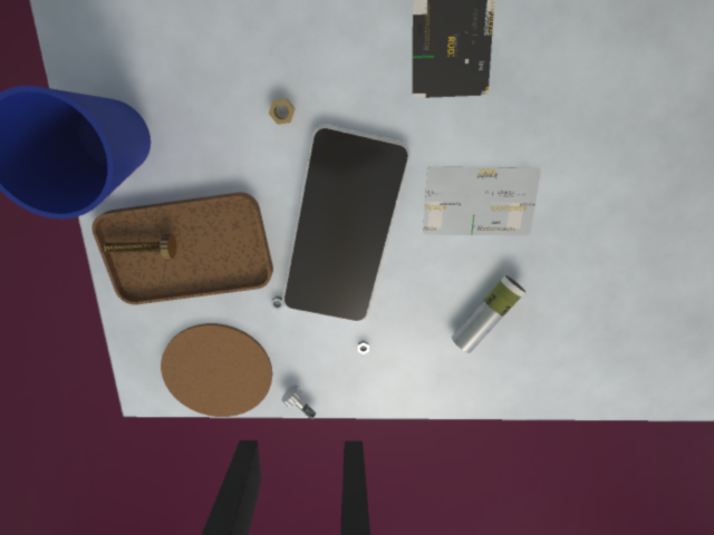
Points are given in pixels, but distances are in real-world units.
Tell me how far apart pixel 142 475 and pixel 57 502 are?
32.8 cm

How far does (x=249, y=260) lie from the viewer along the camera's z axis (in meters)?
0.375

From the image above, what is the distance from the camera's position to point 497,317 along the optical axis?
37.8cm

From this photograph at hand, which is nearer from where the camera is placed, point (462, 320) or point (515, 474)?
point (462, 320)

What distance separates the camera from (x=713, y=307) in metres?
0.400

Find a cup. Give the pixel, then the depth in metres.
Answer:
(66, 148), 0.321 metres

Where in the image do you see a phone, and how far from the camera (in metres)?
(344, 222), 0.358 metres

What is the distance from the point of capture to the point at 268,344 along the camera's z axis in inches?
16.14

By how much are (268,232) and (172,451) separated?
1.383 meters

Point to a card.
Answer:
(480, 201)

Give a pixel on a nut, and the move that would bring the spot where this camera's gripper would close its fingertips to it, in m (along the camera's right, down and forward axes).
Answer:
(277, 305), offset (-0.050, -0.027, 0.250)

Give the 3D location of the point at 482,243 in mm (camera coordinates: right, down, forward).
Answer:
(101, -19, 375)

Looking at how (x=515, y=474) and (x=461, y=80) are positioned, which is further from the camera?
(x=515, y=474)

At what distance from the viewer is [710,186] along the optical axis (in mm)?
358

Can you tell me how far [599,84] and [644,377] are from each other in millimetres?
268

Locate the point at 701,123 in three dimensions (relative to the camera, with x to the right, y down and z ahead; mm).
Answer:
(252, -106, 340)

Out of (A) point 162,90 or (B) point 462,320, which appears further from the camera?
(B) point 462,320

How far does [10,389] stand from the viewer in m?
1.387

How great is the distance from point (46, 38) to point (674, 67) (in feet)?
1.415

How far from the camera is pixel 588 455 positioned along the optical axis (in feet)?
4.971

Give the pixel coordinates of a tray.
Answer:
(203,250)

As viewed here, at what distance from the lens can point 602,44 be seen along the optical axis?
318 millimetres

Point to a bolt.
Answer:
(146, 246)
